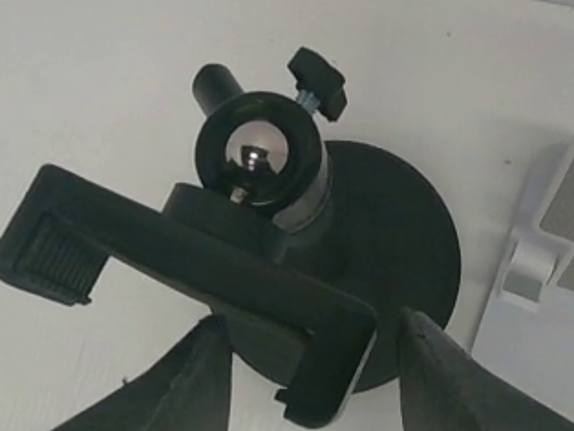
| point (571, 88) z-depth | 32.2 cm |
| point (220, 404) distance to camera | 13.2 cm |
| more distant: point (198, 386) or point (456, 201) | point (456, 201) |
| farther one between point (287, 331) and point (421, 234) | point (421, 234) |
